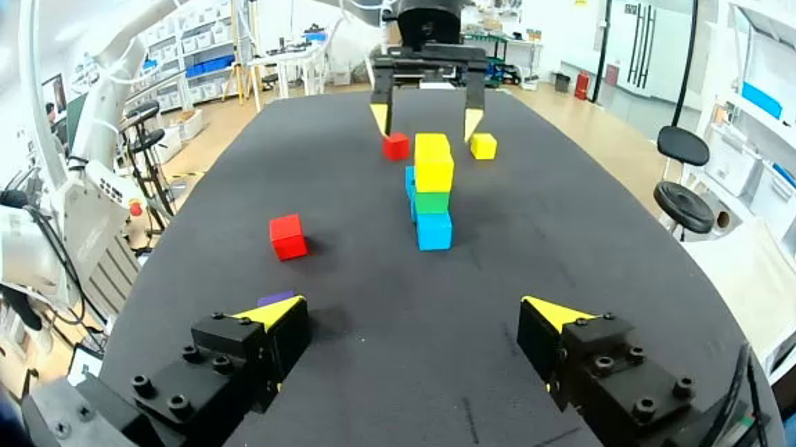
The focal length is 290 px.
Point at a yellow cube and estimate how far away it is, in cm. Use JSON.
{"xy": [485, 146], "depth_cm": 43.0}
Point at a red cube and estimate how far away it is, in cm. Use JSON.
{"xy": [287, 237], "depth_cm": 24.6}
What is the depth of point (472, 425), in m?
0.147
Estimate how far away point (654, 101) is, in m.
2.831
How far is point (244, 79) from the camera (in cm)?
345.0
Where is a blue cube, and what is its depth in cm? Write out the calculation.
Pixel: (435, 226)
Opposite edges: (417, 231), (451, 231)
Apparent size = 451 - 417 = 34 px
Physical size: about 3.2 cm
Distance = focal length * physical size / apparent size = 290 * 3.2 / 34 = 27.3 cm
